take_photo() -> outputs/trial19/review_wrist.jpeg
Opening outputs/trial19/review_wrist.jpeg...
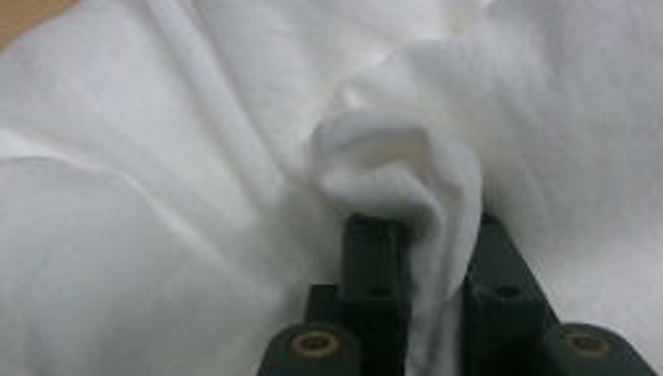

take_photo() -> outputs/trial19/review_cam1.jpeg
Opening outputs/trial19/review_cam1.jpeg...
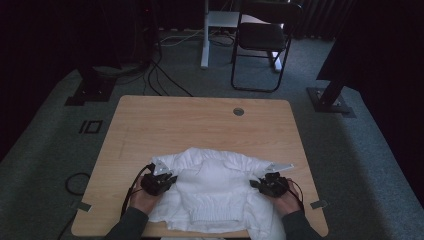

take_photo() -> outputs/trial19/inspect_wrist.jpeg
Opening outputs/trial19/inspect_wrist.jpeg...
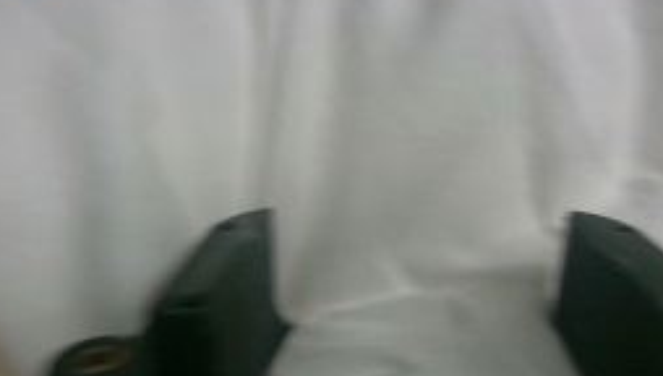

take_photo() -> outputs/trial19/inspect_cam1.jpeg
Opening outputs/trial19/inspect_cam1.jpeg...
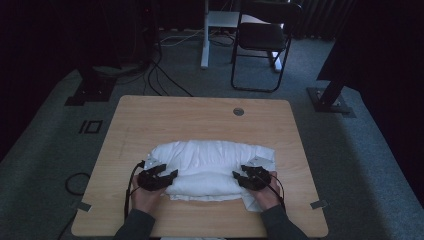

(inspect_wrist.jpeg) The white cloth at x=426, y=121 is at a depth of 15.5 centimeters.
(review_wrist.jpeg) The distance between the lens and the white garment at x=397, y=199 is 9.5 centimeters.
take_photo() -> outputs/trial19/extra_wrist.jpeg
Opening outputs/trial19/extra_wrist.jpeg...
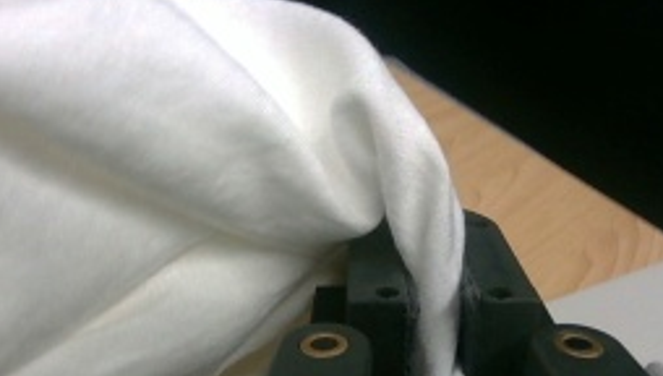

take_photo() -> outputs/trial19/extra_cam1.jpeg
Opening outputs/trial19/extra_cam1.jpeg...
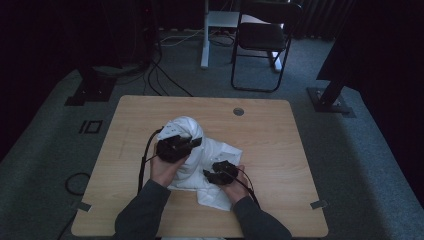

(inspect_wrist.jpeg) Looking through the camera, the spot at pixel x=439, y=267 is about 13.1 centimeters away.
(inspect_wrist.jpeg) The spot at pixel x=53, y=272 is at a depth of 11.2 centimeters.
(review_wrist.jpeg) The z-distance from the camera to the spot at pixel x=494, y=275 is 8.1 centimeters.
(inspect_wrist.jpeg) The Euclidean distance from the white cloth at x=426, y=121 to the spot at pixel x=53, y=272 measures 9.7 centimeters.
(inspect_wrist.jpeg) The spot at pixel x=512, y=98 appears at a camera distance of 16.3 centimeters.
